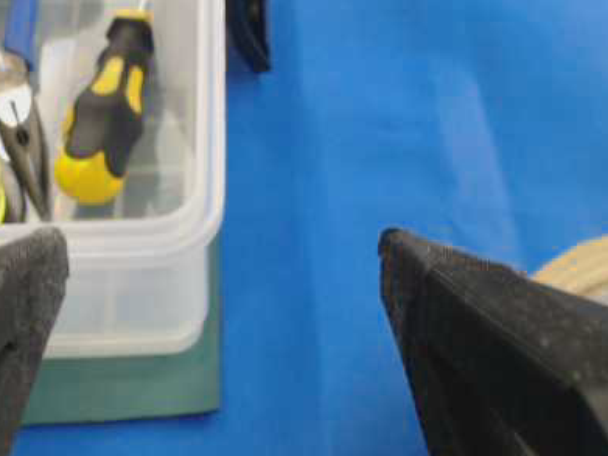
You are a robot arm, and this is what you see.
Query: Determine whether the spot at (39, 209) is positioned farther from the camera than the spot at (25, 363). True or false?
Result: true
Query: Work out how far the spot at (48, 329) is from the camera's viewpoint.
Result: ~158 mm
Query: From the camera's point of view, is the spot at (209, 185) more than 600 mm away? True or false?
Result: false
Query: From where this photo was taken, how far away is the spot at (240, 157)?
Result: ~370 mm
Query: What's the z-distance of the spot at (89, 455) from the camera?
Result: ~298 mm
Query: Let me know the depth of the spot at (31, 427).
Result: ~302 mm
